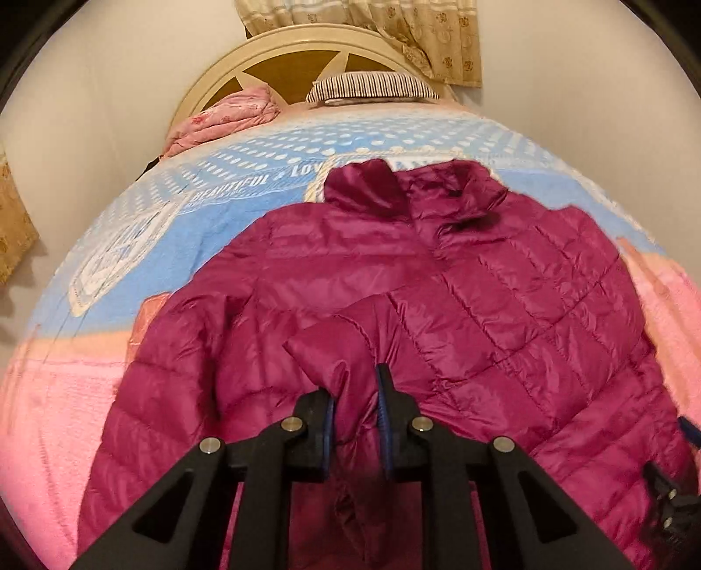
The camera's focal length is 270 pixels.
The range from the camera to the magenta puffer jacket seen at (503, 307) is 16.9 cm.
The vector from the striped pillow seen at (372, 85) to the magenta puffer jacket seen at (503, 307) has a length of 129.8 cm.
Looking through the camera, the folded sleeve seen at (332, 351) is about 13.2 cm away.
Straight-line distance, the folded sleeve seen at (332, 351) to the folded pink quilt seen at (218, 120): 128.8 cm.
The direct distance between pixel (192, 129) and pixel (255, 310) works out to 126.3 cm.
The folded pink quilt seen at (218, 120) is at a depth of 90.3 cm.
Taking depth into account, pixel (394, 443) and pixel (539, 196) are 47.5 cm apart.
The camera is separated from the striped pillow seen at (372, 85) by 96.4 cm.
